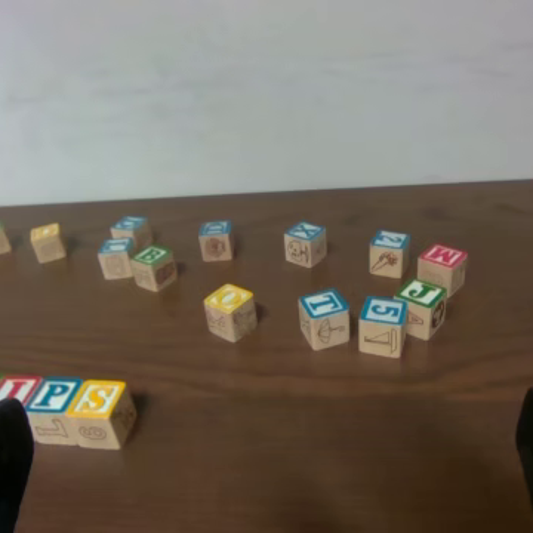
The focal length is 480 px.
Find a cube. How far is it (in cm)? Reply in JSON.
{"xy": [102, 415], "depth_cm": 28.7}
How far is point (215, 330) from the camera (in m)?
0.389
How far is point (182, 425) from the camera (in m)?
0.314
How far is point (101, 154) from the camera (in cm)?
63.3
